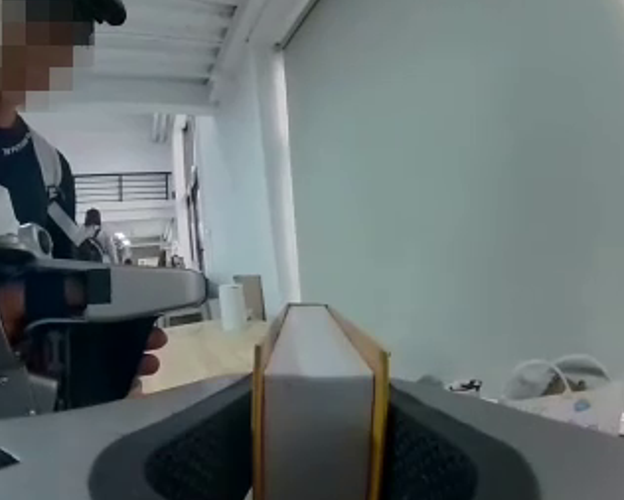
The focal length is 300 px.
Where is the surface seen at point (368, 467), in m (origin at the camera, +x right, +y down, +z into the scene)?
(0.017, 0.067, 0.080)

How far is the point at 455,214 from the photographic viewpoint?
3.122 ft

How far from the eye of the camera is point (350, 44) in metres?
1.255

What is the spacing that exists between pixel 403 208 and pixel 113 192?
5399 mm

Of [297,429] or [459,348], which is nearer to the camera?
[297,429]

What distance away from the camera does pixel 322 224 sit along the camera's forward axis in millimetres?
1654

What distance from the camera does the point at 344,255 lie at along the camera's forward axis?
1512 millimetres

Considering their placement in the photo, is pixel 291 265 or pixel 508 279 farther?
pixel 291 265

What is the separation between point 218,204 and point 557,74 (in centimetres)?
277.2

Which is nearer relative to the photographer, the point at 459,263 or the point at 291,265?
the point at 459,263

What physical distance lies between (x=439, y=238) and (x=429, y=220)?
7.7 centimetres

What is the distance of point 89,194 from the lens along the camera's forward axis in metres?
4.555

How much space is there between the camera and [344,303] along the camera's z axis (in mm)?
1564

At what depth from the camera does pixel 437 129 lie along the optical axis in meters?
0.956

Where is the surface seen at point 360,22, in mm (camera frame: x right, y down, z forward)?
(227, -1062, 1171)

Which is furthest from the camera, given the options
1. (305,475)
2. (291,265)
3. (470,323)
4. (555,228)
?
(291,265)

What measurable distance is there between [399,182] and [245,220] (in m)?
1.303

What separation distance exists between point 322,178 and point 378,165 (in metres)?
0.424

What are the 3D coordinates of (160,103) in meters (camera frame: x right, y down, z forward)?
(-1.416, -1.352, 2.426)

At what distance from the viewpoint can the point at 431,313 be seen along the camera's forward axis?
3.569 feet

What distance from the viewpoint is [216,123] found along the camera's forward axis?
8.916 feet

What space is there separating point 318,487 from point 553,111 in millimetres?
952

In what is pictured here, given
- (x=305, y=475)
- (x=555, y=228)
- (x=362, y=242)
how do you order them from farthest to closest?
(x=362, y=242)
(x=555, y=228)
(x=305, y=475)
